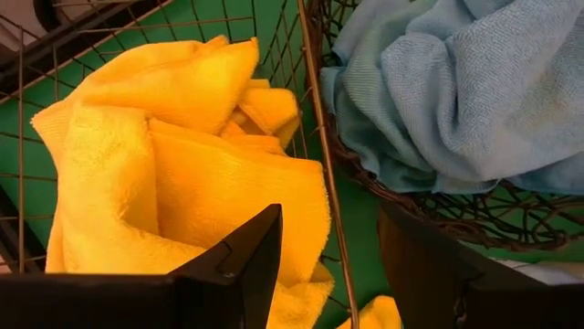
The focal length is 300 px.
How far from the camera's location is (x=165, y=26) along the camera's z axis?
0.324 m

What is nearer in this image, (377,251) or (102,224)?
(102,224)

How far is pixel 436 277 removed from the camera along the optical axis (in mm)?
66

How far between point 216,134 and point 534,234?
24.4cm

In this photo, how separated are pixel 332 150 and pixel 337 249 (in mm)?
137

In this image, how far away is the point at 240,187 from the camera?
16.6 cm

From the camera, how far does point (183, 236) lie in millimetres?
171

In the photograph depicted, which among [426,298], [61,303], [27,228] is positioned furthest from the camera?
[27,228]

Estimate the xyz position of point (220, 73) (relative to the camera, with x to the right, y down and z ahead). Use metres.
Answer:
(-0.050, -0.063, 0.198)

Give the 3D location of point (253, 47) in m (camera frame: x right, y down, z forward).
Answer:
(-0.030, -0.087, 0.215)

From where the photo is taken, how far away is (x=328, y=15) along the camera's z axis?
285 millimetres

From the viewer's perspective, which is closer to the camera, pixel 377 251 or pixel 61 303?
pixel 61 303

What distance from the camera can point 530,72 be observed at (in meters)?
0.185

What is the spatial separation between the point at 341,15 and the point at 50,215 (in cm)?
34.6

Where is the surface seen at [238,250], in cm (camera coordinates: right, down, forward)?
(-1.3, 1.9, 6.9)

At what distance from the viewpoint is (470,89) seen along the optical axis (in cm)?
18.4

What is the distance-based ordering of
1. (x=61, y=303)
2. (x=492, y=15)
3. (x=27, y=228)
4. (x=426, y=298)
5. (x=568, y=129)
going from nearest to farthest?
1. (x=61, y=303)
2. (x=426, y=298)
3. (x=492, y=15)
4. (x=568, y=129)
5. (x=27, y=228)

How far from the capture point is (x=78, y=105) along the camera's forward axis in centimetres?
16.0

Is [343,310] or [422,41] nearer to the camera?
[422,41]

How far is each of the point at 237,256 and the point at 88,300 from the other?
0.034 metres

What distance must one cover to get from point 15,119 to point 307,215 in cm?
32.5

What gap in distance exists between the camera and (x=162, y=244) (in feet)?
0.430

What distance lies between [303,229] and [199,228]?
0.200 feet
